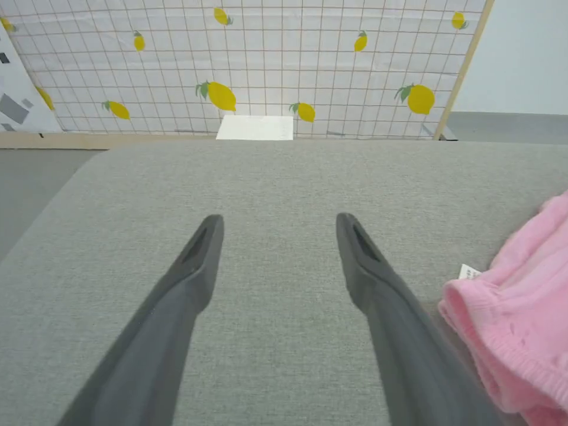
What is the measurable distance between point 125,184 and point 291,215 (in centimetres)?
21.0

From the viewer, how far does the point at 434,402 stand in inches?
2.06

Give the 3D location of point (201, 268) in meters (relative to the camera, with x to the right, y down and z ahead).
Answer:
(-0.023, 0.015, 0.080)

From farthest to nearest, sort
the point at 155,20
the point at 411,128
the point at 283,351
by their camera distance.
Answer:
the point at 411,128 → the point at 155,20 → the point at 283,351

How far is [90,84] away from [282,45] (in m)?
0.593

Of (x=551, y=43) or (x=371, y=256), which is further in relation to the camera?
(x=551, y=43)

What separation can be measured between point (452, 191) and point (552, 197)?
0.110 m

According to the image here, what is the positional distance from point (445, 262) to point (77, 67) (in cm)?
102.8

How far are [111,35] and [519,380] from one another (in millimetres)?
998

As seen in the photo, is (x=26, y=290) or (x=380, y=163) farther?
(x=380, y=163)

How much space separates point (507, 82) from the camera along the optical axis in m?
0.987

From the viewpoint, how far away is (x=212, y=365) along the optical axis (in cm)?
20.1

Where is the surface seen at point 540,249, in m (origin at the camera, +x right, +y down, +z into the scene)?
(0.202, 0.029, 0.232)

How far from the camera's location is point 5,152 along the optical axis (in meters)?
1.023

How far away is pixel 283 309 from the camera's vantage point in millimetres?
227

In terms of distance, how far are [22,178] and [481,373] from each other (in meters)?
1.284

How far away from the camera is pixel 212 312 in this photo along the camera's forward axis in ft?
0.741

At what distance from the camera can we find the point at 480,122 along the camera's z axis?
1102 millimetres

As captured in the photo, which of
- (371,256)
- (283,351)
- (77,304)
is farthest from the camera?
(77,304)

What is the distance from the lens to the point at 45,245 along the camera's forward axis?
28.2 centimetres

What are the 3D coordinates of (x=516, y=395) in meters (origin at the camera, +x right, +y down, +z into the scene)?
(0.133, 0.104, 0.167)

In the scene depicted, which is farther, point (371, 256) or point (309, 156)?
point (309, 156)

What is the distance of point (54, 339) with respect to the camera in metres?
0.214
